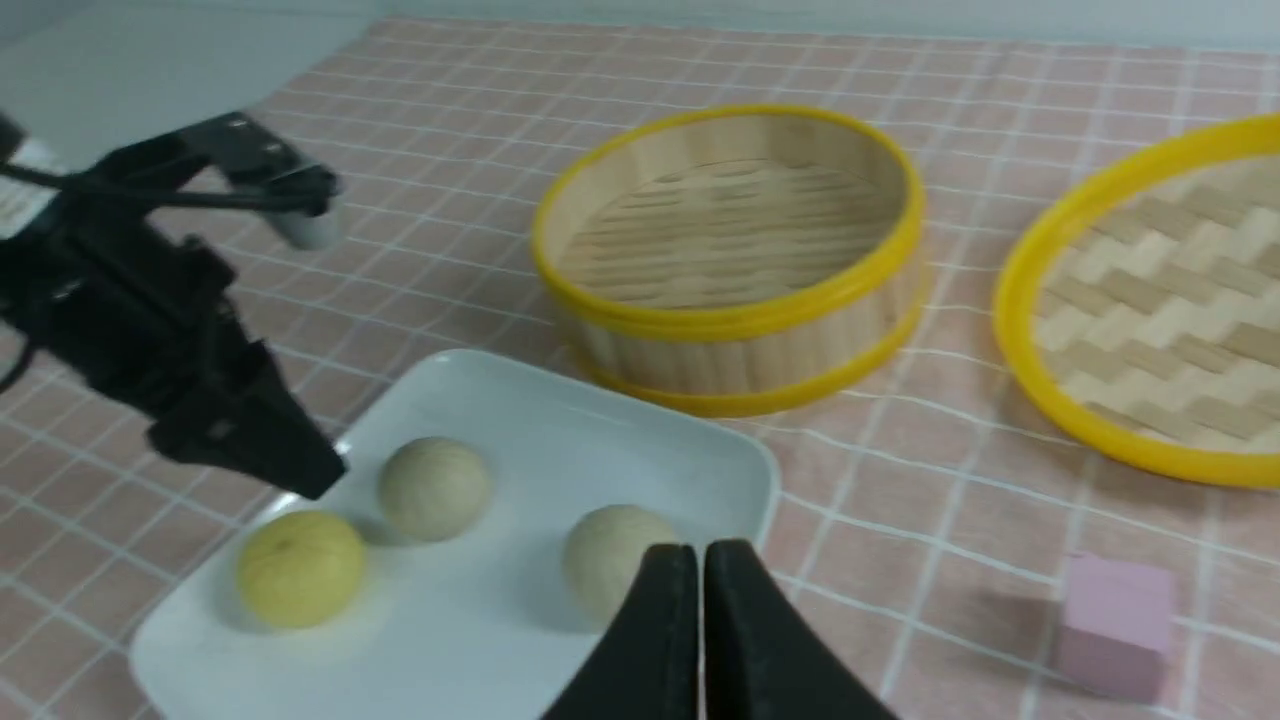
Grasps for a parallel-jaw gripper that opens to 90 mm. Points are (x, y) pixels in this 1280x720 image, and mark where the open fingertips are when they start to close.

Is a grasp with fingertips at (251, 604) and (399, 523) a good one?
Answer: No

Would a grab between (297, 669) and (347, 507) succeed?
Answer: Yes

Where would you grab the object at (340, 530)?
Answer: [[237, 636], [384, 533]]

